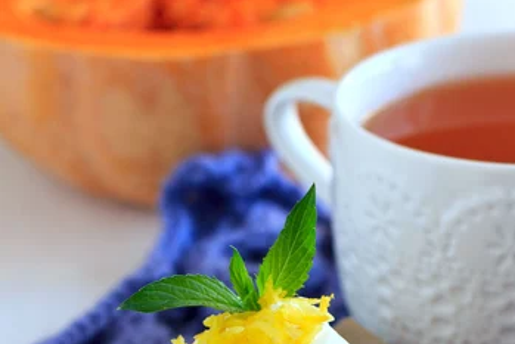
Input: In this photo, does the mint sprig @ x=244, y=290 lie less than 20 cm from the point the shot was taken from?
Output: No.
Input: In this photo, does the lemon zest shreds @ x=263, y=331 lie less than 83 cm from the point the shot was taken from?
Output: Yes.
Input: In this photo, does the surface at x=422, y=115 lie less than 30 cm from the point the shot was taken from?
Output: No.
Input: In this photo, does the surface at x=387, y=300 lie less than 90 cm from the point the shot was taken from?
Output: Yes.
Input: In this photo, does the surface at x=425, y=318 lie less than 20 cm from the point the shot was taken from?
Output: No.
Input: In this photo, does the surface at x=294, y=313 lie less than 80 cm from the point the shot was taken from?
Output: Yes.
